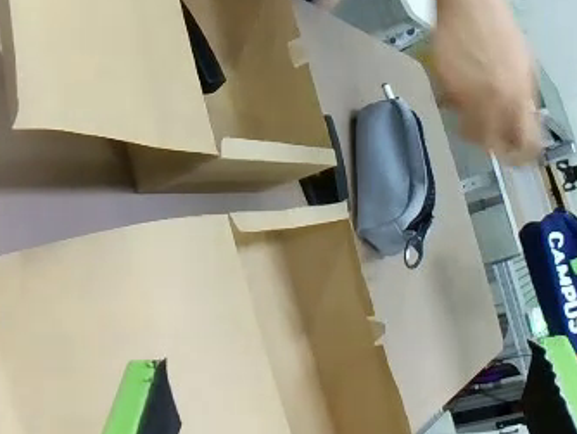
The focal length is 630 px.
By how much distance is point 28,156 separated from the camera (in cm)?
39.8

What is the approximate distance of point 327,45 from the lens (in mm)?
856

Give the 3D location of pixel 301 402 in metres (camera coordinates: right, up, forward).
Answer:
(0.011, -0.175, 0.576)

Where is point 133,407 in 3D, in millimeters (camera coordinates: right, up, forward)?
(-31, -37, 118)

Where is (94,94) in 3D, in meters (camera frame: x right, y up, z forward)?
(-0.104, 0.065, 0.319)

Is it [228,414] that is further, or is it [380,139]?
[380,139]

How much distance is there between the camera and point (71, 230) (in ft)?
1.361

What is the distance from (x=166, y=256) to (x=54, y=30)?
0.147m

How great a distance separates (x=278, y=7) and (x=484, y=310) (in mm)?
747

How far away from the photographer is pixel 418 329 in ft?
2.775

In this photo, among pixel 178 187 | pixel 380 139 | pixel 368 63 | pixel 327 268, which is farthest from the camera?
pixel 368 63

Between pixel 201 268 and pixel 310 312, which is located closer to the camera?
pixel 201 268

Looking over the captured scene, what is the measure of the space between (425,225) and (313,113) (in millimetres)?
319

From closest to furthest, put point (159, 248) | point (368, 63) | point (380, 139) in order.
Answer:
1. point (159, 248)
2. point (380, 139)
3. point (368, 63)

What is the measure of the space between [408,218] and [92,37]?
504 millimetres

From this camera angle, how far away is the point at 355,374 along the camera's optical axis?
23.13 inches

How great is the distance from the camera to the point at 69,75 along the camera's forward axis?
303mm

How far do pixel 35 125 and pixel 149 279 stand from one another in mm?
123

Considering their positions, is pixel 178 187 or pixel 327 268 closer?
pixel 178 187

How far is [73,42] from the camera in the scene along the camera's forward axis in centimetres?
31.3

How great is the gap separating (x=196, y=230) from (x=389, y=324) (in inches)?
17.21

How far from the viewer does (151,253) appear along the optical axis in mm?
362

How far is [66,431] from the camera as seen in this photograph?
29.0 centimetres
